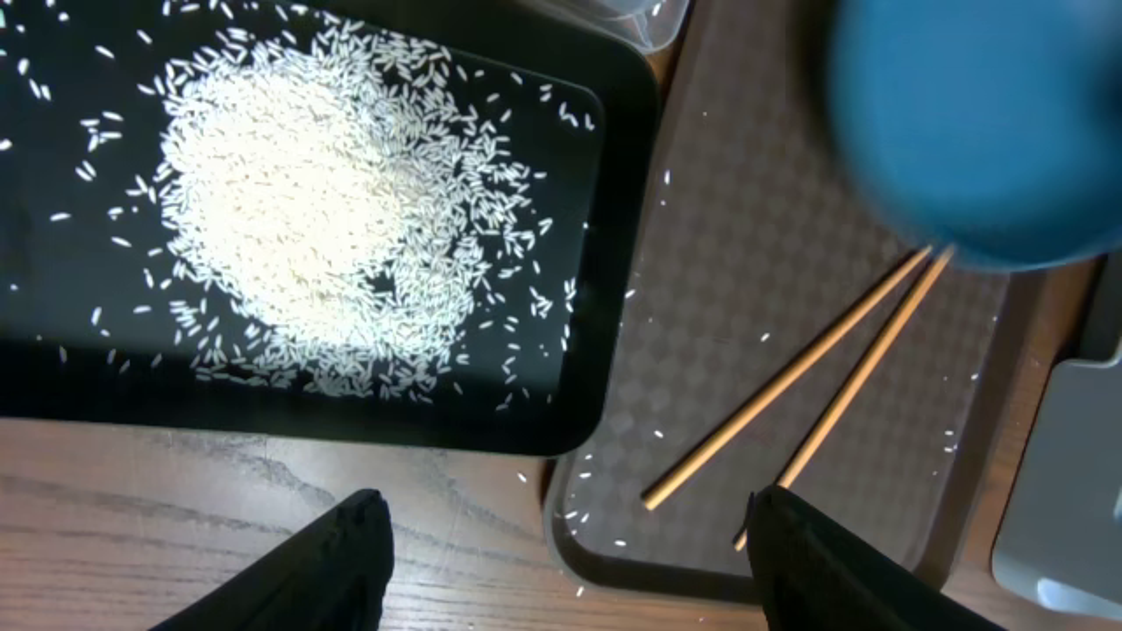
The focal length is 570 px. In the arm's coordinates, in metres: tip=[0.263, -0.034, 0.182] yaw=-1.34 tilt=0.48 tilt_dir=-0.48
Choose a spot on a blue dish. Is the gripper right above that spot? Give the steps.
Blue dish: pixel (975, 85)
Where the gripper would land: (436, 349)
Gap right in the image ≈ 0.305 m
Gap up in the image ≈ 0.146 m
Image right, in the arm's axes = (cos(yaw), sin(yaw)) = (cos(-1.34), sin(-1.34)) = (0.229, -0.973)
Image up, in the arm's axes = (-sin(yaw), cos(yaw)) = (0.973, 0.229)
Move = gap right * image right + gap up * image up = 0.305 * (0.229, -0.973) + 0.146 * (0.973, 0.229) = (0.212, -0.263) m
Target = tip + move = (0.263, -0.034) + (0.212, -0.263) = (0.475, -0.297) m
Length of the move = sqrt(0.212^2 + (-0.263)^2) = 0.338 m
Lined up (within 0.02 m)? 0.338 >= 0.02, so no
